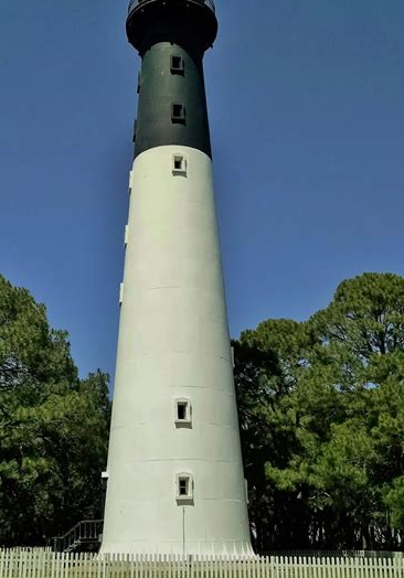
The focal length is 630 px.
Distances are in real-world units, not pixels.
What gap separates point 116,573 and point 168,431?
460 cm

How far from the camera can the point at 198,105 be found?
2600 centimetres

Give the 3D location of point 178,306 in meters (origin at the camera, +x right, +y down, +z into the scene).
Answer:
(-0.87, 0.62, 22.96)

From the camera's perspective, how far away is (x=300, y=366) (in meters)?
34.2

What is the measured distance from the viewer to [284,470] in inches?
1171

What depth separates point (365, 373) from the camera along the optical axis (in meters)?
27.5

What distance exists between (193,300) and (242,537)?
8.26 m

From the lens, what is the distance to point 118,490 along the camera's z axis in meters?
21.4

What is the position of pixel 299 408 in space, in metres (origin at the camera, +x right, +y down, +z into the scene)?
(4.58, 5.62, 30.02)

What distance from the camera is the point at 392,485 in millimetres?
24815

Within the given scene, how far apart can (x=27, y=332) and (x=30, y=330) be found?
1.02 ft

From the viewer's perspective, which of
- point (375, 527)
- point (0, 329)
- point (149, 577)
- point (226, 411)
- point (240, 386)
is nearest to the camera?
point (149, 577)

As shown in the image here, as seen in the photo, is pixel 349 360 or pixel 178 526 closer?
pixel 178 526

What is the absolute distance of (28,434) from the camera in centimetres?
2584

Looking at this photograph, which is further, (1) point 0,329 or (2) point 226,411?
(1) point 0,329

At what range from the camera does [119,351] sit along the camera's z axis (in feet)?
77.8

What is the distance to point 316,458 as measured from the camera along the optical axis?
28.4 m

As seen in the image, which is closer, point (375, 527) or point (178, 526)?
point (178, 526)

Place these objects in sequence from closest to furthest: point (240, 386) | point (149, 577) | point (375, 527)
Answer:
1. point (149, 577)
2. point (240, 386)
3. point (375, 527)

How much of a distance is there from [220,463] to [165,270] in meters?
7.15

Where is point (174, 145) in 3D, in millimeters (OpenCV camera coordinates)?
(-1076, -5725, 24971)

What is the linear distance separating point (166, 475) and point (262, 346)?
50.5ft

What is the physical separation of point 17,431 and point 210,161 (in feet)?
44.1
